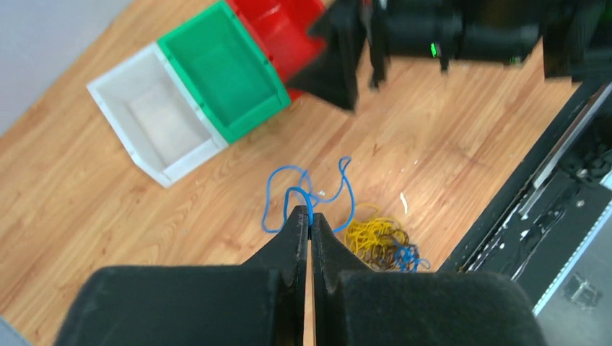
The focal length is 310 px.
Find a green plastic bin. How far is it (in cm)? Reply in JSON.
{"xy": [226, 71], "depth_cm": 53.6}
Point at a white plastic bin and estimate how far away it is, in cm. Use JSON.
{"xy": [171, 138], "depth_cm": 52.4}
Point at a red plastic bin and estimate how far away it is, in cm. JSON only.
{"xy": [277, 19], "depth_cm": 54.7}
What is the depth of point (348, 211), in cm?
51.5
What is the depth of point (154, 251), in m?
0.506
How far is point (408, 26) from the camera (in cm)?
23.4
